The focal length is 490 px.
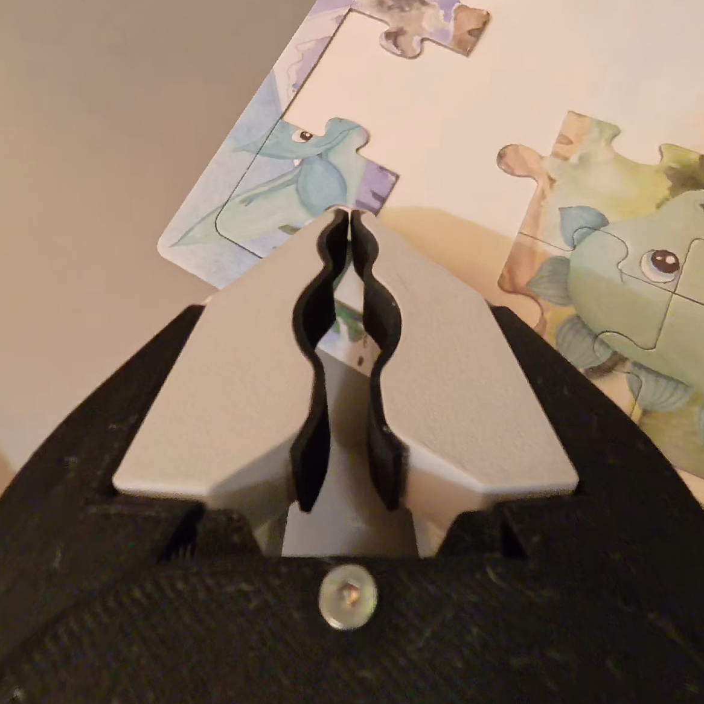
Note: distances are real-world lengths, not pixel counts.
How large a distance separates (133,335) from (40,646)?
119 mm

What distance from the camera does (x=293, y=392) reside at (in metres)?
0.08

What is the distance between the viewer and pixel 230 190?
0.520 ft

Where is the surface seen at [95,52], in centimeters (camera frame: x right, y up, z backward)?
(-9.8, 11.4, -16.7)

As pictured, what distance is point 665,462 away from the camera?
0.234 ft

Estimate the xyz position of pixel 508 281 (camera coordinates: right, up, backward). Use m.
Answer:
(0.048, 0.023, -0.147)

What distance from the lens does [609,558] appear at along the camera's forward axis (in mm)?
62

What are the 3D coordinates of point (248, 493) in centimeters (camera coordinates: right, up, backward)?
(-1.4, -1.8, -7.0)

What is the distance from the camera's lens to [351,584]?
2.27 inches

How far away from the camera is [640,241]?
14.3cm

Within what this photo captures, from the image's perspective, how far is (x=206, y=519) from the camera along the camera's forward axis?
0.215ft

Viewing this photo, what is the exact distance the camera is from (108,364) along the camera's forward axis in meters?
0.16

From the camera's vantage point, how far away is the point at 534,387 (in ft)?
0.27
